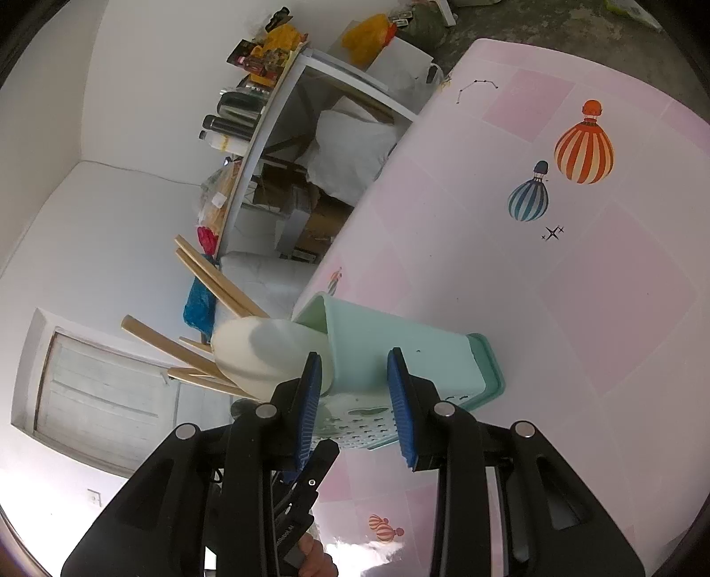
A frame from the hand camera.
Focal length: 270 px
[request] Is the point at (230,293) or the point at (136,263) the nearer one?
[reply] point at (230,293)
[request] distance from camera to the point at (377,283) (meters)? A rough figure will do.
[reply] 0.4
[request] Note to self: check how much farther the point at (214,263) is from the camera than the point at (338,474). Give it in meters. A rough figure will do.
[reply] 0.9
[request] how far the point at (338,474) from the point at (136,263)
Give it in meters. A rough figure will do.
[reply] 2.0
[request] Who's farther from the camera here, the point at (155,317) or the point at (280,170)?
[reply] point at (280,170)
